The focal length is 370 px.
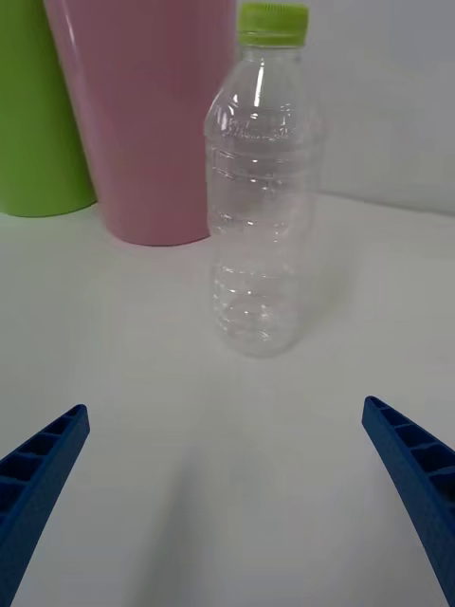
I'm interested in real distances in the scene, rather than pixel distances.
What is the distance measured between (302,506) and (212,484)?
0.05 metres

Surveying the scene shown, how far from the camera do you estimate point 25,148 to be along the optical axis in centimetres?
38.9

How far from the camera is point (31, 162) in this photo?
0.40 meters

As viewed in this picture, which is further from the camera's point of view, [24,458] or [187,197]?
[187,197]

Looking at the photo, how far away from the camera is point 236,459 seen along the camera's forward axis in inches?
8.57

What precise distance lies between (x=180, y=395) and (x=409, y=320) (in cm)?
19.4

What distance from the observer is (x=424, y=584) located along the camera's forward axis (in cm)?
17.1

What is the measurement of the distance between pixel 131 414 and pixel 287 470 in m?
0.10

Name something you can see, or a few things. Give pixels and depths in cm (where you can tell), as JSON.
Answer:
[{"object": "bottle", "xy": [258, 199]}, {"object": "pink bin", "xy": [147, 114], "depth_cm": 30.7}]

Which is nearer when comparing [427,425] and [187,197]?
[427,425]

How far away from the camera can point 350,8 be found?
1.162 feet

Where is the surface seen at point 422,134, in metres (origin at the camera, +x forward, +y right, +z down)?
(0.401, 0.216, -0.187)

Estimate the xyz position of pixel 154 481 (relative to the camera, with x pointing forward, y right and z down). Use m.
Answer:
(0.209, -0.039, 0.099)

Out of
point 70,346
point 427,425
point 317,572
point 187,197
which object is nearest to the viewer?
point 317,572

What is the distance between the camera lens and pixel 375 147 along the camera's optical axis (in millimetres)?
425

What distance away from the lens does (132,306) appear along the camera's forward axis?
1.052 feet

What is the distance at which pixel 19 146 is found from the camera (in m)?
0.39

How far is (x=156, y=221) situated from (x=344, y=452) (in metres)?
0.27
